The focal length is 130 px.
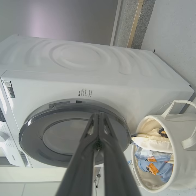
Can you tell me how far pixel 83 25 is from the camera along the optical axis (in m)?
1.179

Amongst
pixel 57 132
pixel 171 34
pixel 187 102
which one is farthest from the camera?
pixel 171 34

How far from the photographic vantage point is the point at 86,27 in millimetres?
1188

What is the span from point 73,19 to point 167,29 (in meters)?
0.786

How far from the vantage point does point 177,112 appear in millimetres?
565

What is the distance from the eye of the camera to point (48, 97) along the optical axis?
1.516ft

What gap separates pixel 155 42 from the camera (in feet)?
2.749

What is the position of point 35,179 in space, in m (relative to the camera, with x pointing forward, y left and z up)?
(2.212, 1.047, -1.365)

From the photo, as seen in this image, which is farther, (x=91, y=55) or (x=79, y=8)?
(x=79, y=8)

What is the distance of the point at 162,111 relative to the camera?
1.844ft

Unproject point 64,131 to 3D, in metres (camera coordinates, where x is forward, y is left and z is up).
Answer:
(0.602, 0.149, -0.150)

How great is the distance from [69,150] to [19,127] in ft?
0.881

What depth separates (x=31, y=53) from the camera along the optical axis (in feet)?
1.820

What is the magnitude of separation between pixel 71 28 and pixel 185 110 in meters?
1.096

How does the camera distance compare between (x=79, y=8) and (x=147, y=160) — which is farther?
(x=79, y=8)

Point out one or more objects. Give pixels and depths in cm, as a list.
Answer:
- door [72, 136]: 63.5 cm

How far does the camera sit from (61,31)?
3.899ft

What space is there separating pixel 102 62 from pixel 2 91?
38.6 cm
